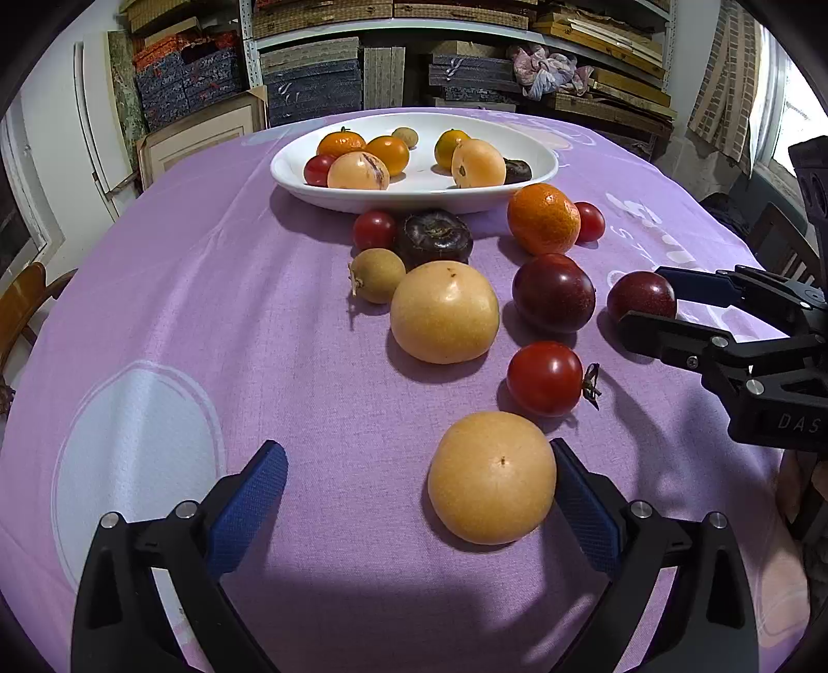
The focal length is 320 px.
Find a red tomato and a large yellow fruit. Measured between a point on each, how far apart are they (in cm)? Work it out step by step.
Red tomato: pixel (544, 377), depth ≈ 10.9 cm
Large yellow fruit: pixel (444, 307), depth ≈ 11.7 cm
Gap in the image plane ≈ 4.4 cm
Depth gap = 11.7 − 10.9 = 0.8 cm
Distance = √(gap in the image plane² + depth gap²) = √(4.4² + 0.8²) = 4.5 cm
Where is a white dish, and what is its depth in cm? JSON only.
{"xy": [513, 143], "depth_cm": 27.9}
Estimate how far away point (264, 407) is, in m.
0.128
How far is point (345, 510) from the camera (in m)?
0.104
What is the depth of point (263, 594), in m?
0.081
